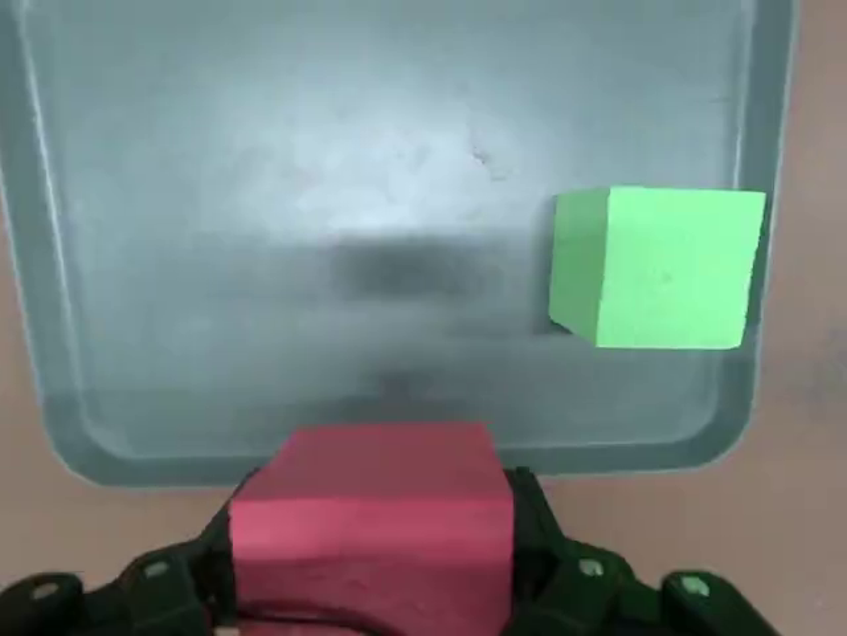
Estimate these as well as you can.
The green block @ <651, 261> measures 8 cm across.
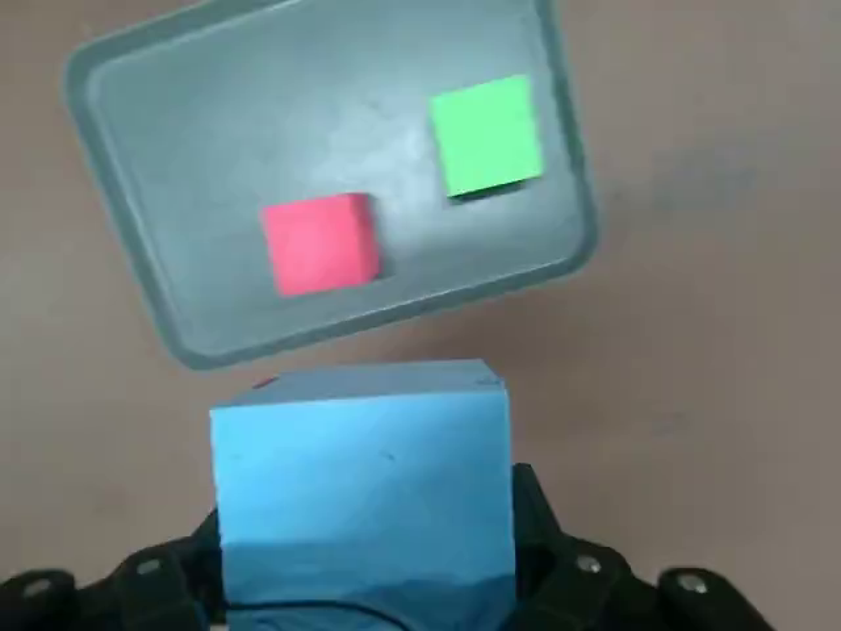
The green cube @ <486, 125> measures 6 cm across.
